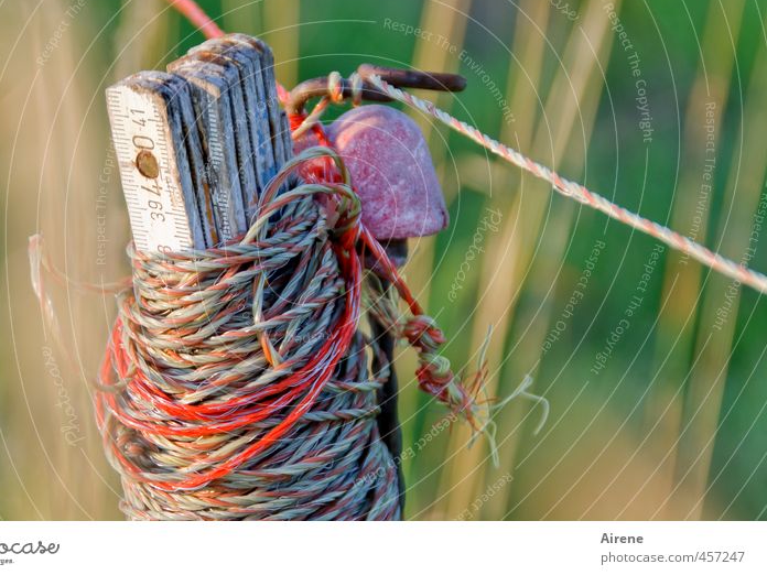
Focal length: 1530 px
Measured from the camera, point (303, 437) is 33.2cm away.
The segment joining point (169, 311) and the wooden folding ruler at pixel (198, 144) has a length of 3.8cm.
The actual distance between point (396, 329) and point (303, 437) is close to 3.8cm.
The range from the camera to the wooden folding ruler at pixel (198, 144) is 31.0cm.
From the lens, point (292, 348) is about 32.6cm away.
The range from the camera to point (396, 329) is 35.5cm.
